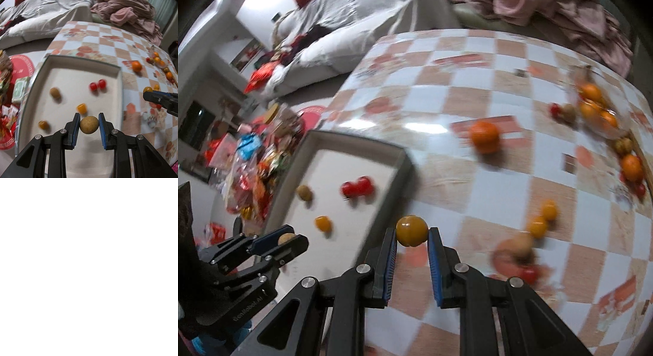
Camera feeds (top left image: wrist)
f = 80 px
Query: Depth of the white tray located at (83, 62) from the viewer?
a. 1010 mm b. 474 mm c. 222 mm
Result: c
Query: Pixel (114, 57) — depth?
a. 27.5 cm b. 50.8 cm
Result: a
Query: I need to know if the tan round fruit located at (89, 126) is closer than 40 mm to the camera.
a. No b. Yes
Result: a
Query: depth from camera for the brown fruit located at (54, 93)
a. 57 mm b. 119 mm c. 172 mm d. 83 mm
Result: c
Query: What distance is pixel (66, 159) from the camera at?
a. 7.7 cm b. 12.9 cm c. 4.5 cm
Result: b
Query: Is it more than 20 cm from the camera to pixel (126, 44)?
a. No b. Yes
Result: b
